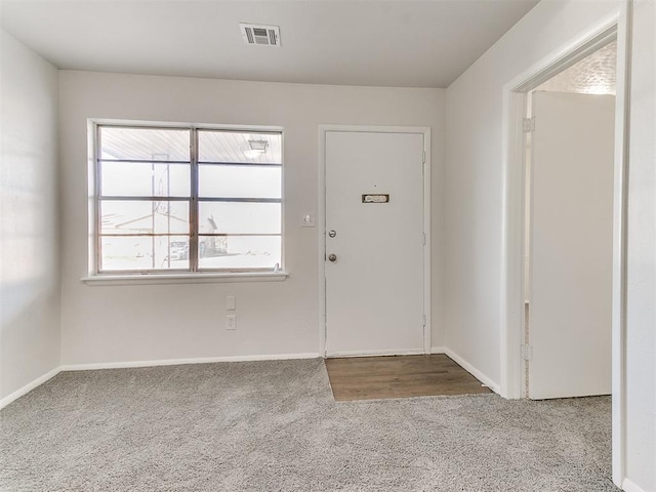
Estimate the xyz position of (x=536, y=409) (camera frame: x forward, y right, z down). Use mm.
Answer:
(2115, 1319, 1034)

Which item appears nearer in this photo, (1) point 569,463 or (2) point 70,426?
(1) point 569,463

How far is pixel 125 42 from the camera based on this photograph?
229cm

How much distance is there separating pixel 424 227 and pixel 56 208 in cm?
310

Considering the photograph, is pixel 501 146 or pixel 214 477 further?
pixel 501 146

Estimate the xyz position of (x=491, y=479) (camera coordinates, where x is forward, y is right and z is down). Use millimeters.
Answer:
(1521, 744, 1061)

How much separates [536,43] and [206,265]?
287cm

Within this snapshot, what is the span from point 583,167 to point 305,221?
2.04 m

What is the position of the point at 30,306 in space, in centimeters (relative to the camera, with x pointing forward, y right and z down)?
(241, -214, 44)

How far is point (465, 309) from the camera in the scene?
2.81 m

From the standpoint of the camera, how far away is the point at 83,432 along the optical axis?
1886mm

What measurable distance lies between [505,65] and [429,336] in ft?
7.40

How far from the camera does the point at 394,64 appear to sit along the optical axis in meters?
2.60

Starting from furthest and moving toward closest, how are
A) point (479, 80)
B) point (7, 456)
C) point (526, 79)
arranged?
point (479, 80)
point (526, 79)
point (7, 456)

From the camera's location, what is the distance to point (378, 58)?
8.26 feet

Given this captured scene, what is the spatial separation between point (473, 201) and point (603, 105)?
97 centimetres

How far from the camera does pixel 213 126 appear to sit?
9.56ft

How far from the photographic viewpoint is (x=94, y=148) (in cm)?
284

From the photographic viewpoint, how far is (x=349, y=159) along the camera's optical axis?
2996 mm

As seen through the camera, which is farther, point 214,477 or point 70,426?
point 70,426

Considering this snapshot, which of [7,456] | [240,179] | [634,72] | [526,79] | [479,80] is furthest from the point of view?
[240,179]

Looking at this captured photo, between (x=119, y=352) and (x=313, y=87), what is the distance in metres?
2.81

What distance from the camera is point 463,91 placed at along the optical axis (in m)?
2.78
